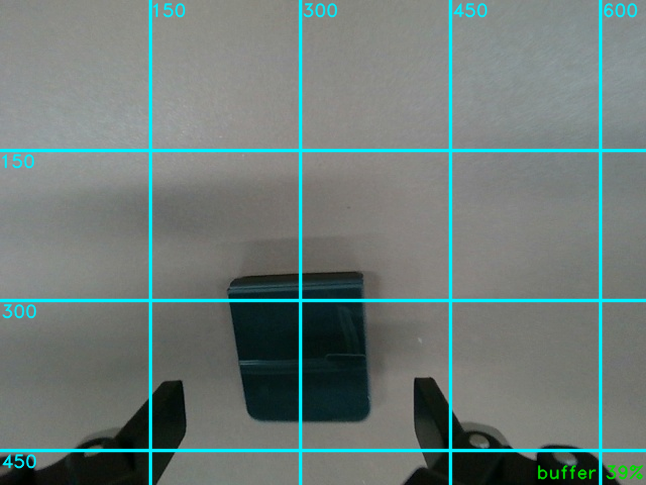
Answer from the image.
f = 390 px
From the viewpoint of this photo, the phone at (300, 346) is 20.5cm away.
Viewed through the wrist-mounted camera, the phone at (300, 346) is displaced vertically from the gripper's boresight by 0.1cm up.
